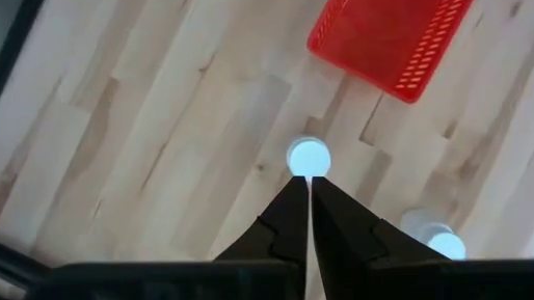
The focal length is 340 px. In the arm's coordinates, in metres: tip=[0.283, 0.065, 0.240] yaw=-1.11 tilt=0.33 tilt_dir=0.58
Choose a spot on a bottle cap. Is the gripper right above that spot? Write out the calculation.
Bottle cap: pixel (309, 156)
Where the gripper would land: (304, 153)
Gap right in the image ≈ 0.004 m
Gap up in the image ≈ -0.001 m
Image right, in the arm's axes = (cos(yaw), sin(yaw)) = (cos(-1.11), sin(-1.11)) = (0.445, -0.896)
Image up, in the arm's axes = (-sin(yaw), cos(yaw)) = (0.896, 0.445)
Move = gap right × image right + gap up × image up = 0.004 × (0.445, -0.896) + (-0.001) × (0.896, 0.445) = (0.001, -0.004) m
Target = tip + move = (0.283, 0.065) + (0.001, -0.004) = (0.284, 0.061) m
Distance to move = √(0.001² + (-0.004)²) = 0.004 m
Lined up (within 0.02 m)? 0.004 < 0.02, so yes
